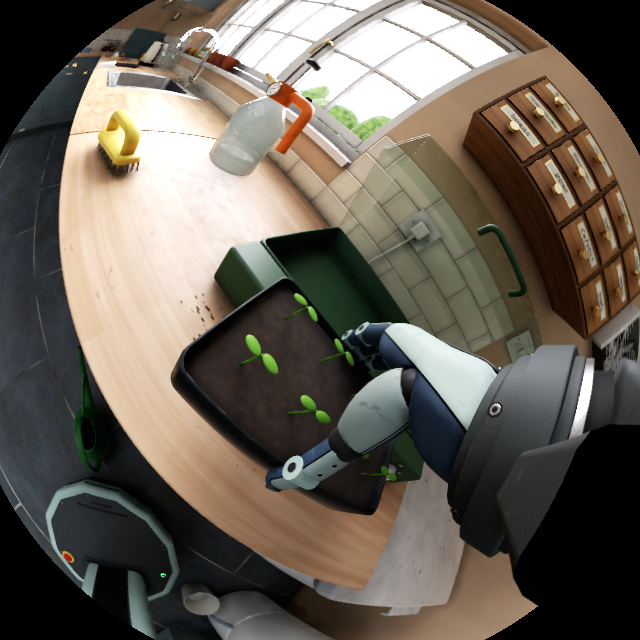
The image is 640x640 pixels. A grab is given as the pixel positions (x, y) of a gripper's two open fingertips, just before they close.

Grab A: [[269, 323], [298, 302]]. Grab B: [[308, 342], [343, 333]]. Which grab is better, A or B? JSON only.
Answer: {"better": "A", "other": "finger_hits_object"}

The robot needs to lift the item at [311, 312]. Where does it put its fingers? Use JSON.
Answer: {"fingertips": [[267, 320], [307, 315]]}

